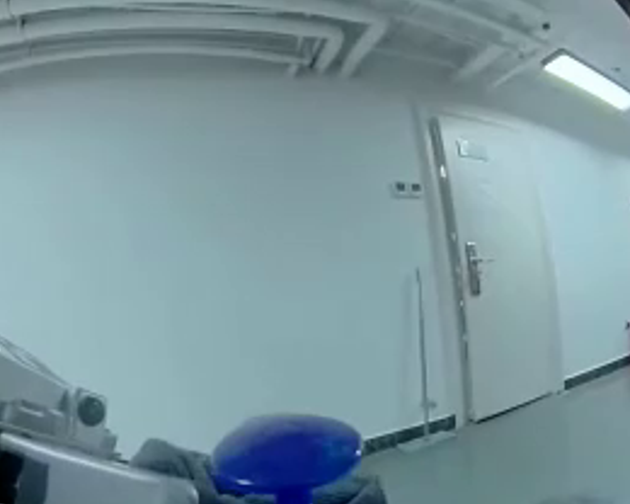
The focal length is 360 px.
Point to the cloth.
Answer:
(173, 459)

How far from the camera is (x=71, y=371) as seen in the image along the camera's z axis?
4.699ft

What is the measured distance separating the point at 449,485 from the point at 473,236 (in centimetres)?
148.3

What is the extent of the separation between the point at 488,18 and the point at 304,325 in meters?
1.969

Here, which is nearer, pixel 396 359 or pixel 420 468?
pixel 420 468

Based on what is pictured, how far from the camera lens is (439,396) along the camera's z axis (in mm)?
1956

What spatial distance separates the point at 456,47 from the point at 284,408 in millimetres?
2543

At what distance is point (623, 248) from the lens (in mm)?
2868

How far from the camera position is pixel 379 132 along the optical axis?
7.238ft

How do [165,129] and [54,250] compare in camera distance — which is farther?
[165,129]

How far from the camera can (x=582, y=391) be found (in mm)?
2219

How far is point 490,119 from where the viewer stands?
8.298 feet

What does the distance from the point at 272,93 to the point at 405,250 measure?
1.159m

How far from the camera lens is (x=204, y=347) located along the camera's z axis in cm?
164.1

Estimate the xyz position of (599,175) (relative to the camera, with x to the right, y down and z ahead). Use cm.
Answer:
(257.0, -80.0, 291.9)

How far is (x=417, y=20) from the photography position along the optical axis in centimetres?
196.1

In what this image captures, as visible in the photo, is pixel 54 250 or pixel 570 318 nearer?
pixel 54 250

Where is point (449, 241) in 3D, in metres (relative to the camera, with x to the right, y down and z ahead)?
(0.816, -0.083, 2.187)
